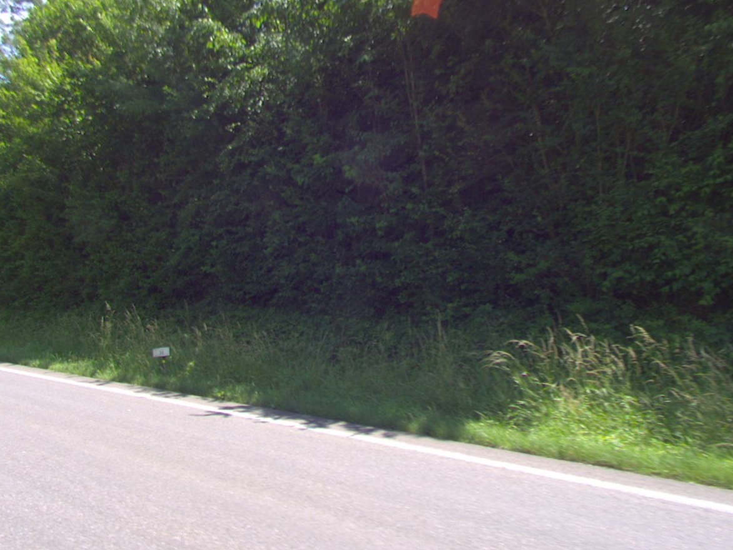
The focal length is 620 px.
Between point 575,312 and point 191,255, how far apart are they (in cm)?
1029

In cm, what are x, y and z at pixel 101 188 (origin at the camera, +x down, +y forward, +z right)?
(-263, 1875, -822)

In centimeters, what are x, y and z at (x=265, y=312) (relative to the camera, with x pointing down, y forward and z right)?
(85, 1450, -238)

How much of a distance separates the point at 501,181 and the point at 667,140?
11.8 feet

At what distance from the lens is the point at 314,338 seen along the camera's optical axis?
41.1ft

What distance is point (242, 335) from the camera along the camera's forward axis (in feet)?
45.2

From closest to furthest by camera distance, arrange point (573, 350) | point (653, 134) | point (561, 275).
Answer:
point (573, 350), point (653, 134), point (561, 275)

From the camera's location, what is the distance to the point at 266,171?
13.7 meters

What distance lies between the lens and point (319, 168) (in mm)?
13272

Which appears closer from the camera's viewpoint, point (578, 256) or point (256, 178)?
point (578, 256)

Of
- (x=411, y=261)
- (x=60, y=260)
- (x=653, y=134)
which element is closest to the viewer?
(x=653, y=134)

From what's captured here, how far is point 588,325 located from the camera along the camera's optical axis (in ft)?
32.8

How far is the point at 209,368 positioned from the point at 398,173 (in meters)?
5.96

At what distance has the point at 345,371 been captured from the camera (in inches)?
435

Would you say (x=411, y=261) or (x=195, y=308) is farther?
(x=195, y=308)

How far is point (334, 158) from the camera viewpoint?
40.3 ft

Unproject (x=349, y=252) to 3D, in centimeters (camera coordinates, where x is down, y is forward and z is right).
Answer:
(-46, 1296, -37)

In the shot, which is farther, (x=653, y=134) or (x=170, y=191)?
(x=170, y=191)

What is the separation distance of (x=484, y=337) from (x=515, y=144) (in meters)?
3.67

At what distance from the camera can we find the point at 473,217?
468 inches

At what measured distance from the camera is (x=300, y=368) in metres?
11.2

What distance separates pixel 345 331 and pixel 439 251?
2.44 meters

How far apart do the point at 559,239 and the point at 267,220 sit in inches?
262
